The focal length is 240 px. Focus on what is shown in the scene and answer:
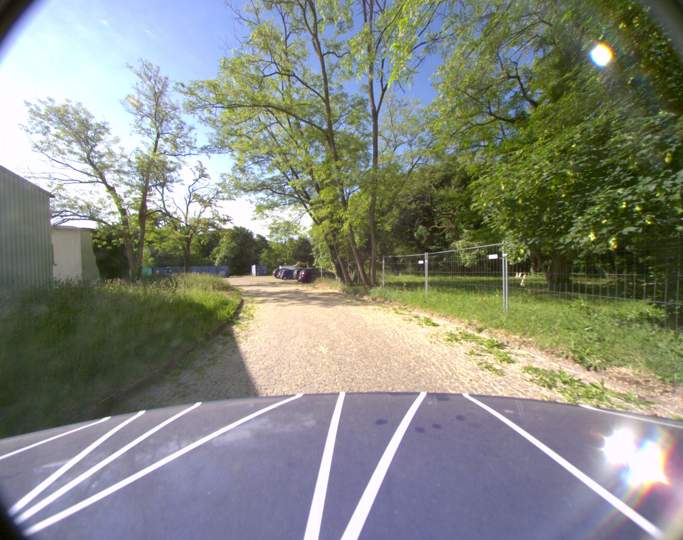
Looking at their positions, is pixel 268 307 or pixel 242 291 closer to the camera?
pixel 268 307

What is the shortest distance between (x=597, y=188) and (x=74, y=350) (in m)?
7.93

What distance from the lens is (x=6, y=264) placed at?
7.02 metres

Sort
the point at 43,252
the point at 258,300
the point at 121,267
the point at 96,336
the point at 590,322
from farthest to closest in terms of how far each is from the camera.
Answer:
the point at 121,267 > the point at 258,300 > the point at 43,252 > the point at 590,322 > the point at 96,336

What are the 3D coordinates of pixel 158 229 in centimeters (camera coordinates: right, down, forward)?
(-1498, -350, 1953)

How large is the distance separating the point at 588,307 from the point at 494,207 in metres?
6.34

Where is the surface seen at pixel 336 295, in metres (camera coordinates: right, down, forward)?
(-0.42, 1.38, 14.63)

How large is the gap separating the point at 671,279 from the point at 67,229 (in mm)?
26570

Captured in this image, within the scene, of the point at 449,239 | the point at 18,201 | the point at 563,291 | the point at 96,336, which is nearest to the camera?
the point at 96,336

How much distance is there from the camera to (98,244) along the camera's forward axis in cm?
1819

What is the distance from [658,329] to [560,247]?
2.71 metres

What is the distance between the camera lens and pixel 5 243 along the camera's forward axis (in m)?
6.96

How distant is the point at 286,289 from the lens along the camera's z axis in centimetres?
1978

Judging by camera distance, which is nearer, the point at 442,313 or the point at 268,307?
the point at 442,313

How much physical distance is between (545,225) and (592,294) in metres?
9.18

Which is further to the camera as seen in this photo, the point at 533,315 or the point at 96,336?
the point at 533,315

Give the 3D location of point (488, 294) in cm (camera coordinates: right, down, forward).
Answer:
(698, 107, 1152)

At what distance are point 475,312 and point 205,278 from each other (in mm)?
21041

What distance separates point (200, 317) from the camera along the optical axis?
7016 mm

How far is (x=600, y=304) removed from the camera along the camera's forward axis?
286 inches

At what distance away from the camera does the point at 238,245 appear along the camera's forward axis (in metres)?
63.8

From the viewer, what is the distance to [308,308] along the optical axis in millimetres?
10216

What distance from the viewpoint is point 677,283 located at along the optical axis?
4.08 m
